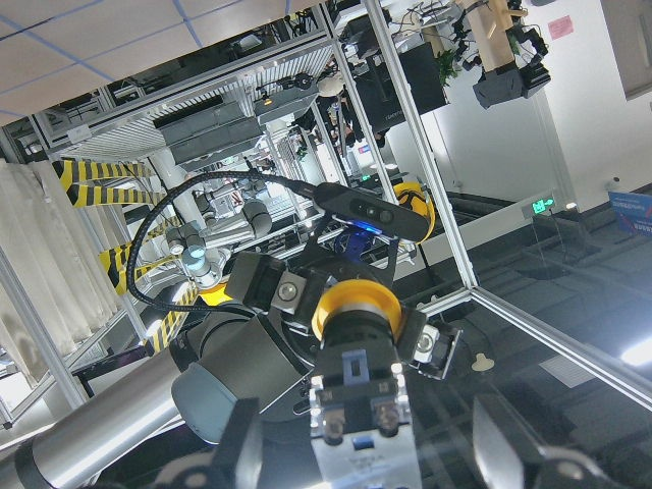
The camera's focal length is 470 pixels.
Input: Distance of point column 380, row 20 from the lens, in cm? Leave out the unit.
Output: 127.0
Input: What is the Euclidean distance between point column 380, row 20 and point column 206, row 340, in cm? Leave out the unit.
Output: 107.6
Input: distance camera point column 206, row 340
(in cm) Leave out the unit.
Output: 50.7
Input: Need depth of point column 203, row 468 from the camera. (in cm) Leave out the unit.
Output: 11.4
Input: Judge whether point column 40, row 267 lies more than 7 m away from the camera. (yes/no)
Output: no
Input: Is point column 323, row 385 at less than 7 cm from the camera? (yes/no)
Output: no
